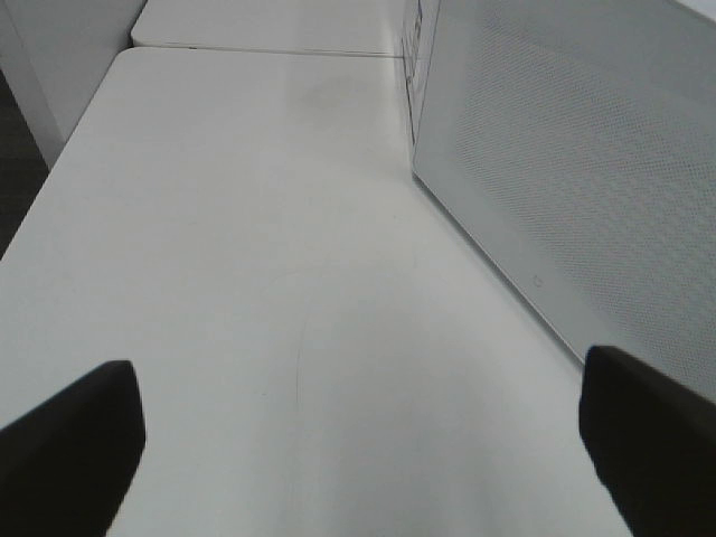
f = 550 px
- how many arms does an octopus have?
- eight
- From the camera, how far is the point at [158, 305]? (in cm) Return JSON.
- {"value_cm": 42.3}
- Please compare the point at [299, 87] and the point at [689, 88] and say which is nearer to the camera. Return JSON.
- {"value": "point at [689, 88]"}
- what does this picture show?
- a mostly bare, pale tabletop-like surface with a grey textured panel standing along the right side and two dark gripper tips in the bottom corners.
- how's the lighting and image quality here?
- the lighting is soft and even, and the picture is reasonably clear.
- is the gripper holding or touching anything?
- nothing that can be seen
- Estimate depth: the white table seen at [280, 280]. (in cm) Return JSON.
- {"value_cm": 44.6}
